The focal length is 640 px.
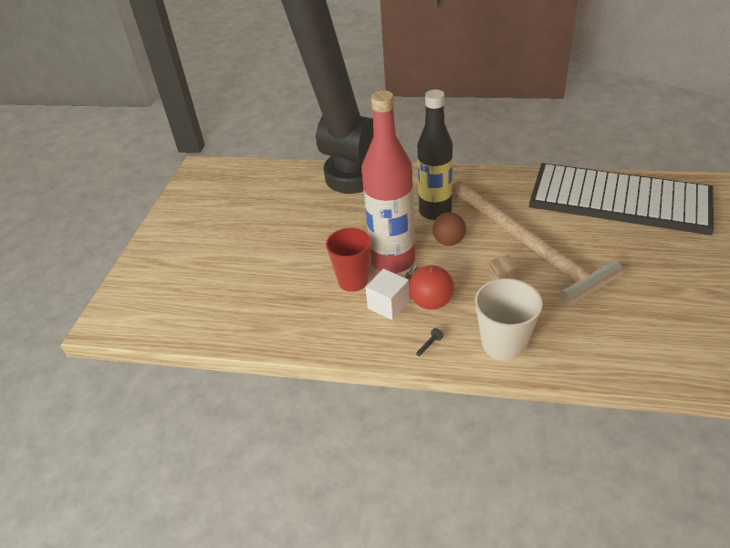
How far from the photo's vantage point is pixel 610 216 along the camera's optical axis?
3.637 feet

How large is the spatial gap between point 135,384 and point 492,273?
1.374 metres

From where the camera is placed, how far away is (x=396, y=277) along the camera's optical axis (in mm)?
985

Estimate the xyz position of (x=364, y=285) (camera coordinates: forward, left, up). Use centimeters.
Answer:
(103.8, 0.1, -1.9)

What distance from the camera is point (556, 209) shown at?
1138mm

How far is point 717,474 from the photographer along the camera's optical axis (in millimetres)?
1624

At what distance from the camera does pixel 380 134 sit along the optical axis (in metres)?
0.908

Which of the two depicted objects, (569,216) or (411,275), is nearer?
(411,275)

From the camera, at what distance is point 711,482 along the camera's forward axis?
1.610m

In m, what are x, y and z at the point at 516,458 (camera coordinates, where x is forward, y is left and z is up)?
(1.700, -0.401, -0.491)

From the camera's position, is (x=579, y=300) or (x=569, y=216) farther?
(x=569, y=216)

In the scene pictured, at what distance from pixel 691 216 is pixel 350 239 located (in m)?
0.576

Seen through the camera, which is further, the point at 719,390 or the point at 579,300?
the point at 579,300

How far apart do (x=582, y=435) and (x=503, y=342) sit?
1.011 metres

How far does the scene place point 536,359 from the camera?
90.8cm

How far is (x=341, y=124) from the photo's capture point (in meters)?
1.135

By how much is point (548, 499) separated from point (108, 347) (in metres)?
1.155
